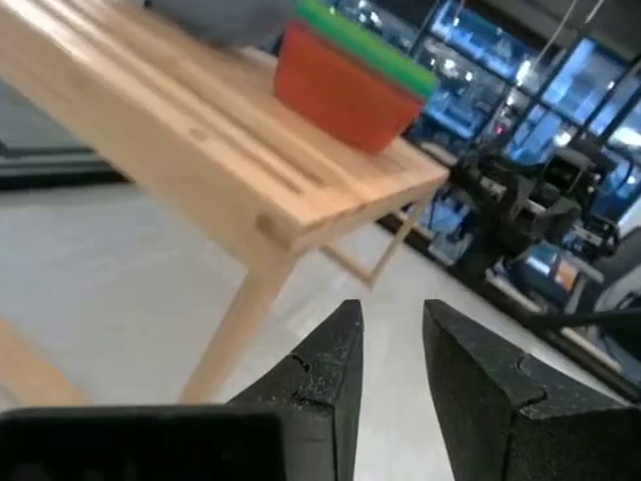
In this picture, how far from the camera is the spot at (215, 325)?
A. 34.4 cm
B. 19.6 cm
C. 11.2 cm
A

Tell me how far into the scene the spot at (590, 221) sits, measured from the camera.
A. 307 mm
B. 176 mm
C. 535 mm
C

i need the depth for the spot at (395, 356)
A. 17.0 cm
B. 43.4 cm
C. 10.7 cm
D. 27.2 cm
B

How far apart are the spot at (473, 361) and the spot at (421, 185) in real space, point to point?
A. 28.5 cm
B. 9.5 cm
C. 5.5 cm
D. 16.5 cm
A

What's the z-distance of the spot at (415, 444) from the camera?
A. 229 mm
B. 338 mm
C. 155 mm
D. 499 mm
B

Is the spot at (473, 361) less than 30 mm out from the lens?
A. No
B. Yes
A

